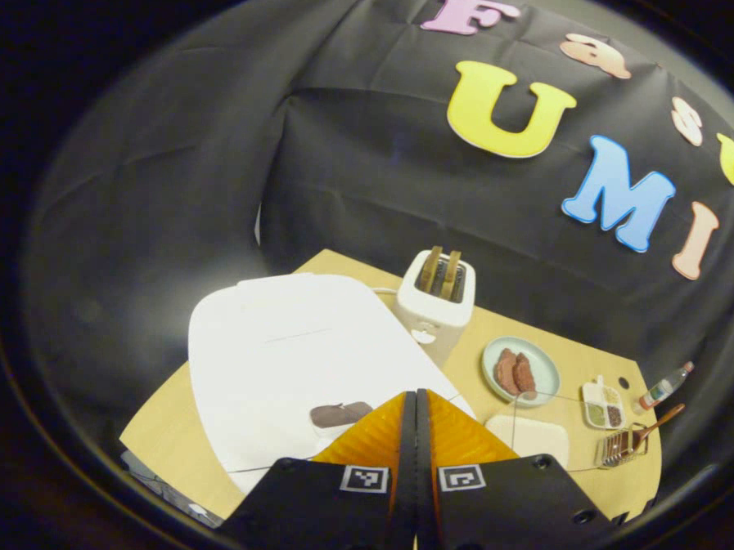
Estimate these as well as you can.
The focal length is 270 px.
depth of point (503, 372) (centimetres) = 47
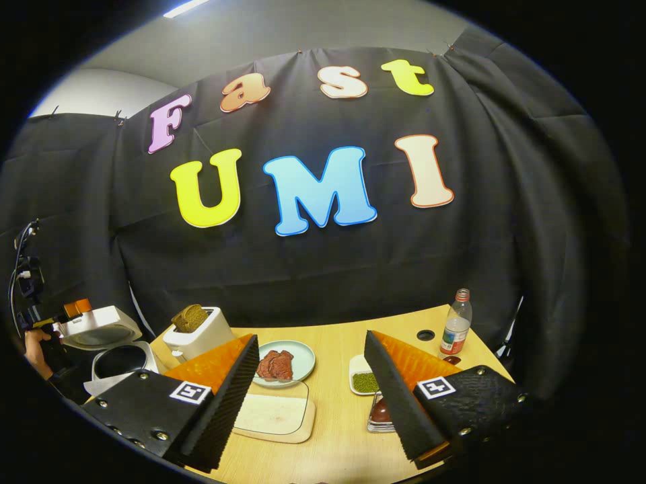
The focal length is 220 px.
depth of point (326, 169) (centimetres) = 67
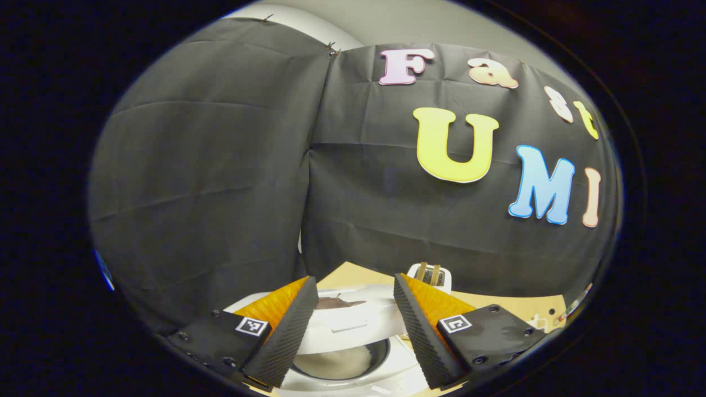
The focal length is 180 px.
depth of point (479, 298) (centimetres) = 47
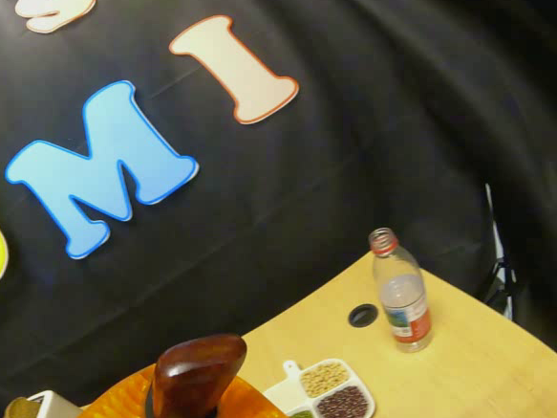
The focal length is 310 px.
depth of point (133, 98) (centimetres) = 54
